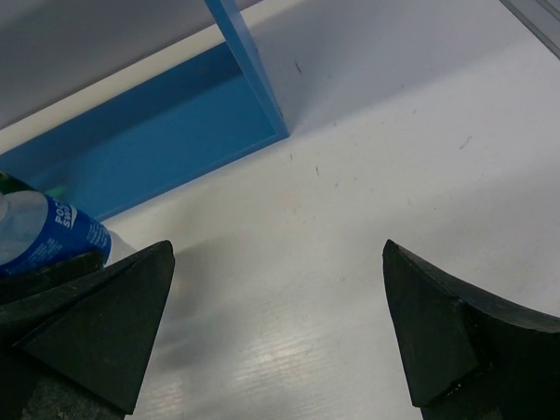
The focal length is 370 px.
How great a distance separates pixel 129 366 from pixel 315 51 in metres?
0.441

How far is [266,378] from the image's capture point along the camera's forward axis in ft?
1.051

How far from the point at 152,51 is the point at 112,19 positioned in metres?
0.069

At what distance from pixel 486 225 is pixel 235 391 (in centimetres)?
26.4

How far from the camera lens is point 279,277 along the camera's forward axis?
355mm

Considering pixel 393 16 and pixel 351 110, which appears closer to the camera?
pixel 351 110

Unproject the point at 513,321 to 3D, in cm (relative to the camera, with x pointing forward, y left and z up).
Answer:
(6.9, -4.5, -2.2)

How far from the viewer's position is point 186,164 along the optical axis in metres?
0.443

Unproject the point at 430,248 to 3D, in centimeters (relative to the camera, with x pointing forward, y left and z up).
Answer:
(32.0, -13.3, -3.4)

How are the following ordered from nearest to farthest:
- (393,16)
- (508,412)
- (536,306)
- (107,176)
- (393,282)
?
(508,412), (393,282), (536,306), (393,16), (107,176)

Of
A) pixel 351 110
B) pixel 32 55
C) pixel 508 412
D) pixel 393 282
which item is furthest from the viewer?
pixel 32 55

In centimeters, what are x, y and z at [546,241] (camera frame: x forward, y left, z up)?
(29.2, -21.9, -2.6)

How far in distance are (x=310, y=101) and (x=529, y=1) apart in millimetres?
273

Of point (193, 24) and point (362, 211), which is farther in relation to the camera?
point (193, 24)

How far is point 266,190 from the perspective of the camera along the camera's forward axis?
0.401 m

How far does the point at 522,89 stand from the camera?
0.353m

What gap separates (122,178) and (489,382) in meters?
0.473

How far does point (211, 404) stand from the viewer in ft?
1.070

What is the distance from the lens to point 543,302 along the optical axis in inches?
10.84

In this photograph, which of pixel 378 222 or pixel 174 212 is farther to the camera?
pixel 174 212

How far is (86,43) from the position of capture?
53.3cm

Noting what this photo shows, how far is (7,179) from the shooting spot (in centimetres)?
43.0

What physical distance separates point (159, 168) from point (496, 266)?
0.377 meters
